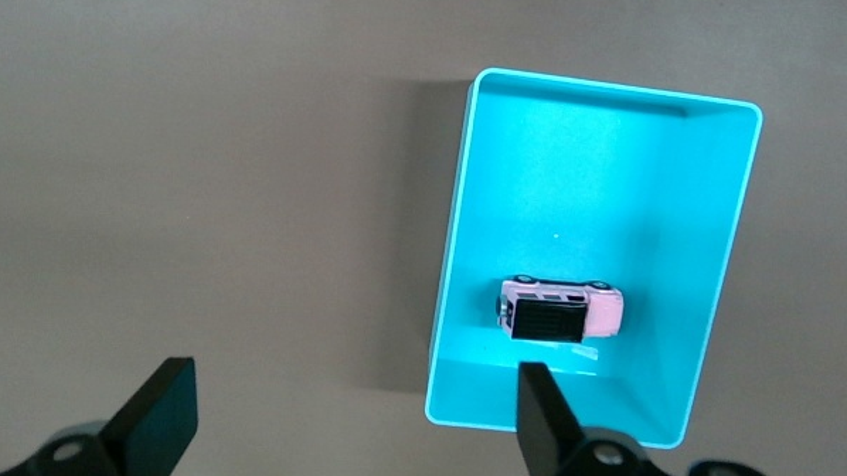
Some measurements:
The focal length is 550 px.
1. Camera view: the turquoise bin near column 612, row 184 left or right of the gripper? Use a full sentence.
To line up with the turquoise bin near column 612, row 184, the gripper must shift right.
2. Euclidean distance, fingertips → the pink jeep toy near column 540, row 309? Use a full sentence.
Distance from the claw tips to the pink jeep toy near column 540, row 309 is estimated at 379 millimeters.
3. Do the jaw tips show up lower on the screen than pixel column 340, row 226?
Yes.
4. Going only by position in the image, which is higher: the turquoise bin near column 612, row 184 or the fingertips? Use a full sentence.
In the image, the turquoise bin near column 612, row 184 appears higher than the fingertips.
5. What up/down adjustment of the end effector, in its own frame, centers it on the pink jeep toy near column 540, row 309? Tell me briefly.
Shift 106 millimeters down.
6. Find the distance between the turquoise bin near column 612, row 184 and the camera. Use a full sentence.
Measured from the camera, the turquoise bin near column 612, row 184 is 534 millimeters away.
